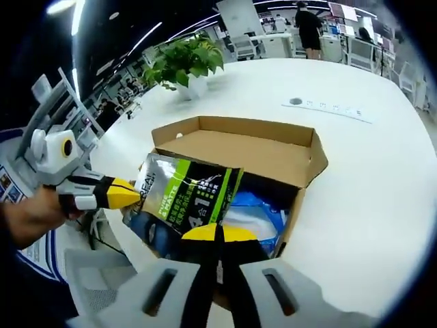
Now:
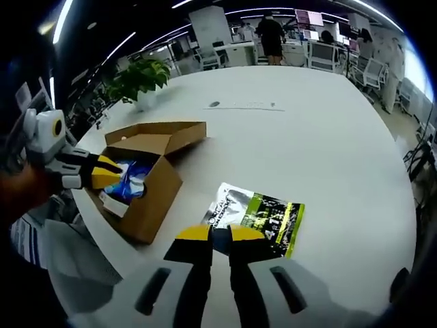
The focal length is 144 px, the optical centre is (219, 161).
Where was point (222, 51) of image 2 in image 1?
[257, 41]
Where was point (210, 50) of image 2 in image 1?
[245, 40]
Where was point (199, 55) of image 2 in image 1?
[233, 45]
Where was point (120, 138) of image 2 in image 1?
[174, 135]
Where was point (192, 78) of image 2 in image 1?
[245, 66]
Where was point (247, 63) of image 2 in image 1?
[285, 55]
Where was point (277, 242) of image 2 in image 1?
out of view
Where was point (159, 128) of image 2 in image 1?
[236, 126]
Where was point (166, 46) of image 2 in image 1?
[194, 37]
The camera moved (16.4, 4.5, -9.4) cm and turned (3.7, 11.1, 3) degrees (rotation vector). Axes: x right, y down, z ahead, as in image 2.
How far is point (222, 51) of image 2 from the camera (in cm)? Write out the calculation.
Match in image 1: (257, 41)
Lens distortion: too large to triangulate
Depth by eye: about 256.9 cm
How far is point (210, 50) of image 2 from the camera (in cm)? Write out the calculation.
Match in image 1: (245, 40)
Lens distortion: too large to triangulate
Depth by eye: about 252.7 cm
